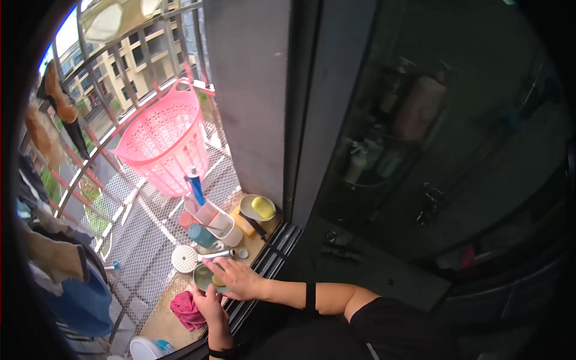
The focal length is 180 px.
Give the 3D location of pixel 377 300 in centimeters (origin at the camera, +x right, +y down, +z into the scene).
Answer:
(14.7, 21.9, 26.0)

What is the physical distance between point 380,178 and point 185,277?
898mm

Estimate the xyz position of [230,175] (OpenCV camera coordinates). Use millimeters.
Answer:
(-278, -23, 728)

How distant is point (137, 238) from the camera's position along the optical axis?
51.5 cm

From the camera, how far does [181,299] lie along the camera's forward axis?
41.2cm

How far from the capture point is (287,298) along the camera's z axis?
34.8 centimetres

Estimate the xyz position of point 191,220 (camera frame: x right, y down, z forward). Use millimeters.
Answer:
(-342, 128, 513)

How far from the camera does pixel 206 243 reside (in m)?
0.545

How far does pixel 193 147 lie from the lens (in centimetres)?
53.6

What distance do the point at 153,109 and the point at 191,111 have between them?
19.0 centimetres

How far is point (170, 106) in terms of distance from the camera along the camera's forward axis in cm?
59.7

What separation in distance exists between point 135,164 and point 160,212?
0.839ft

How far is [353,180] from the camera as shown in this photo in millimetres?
766

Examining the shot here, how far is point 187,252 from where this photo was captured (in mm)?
504

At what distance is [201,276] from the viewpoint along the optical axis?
37.3 cm

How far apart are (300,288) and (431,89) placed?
67.2 centimetres

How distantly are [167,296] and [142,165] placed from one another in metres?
0.447
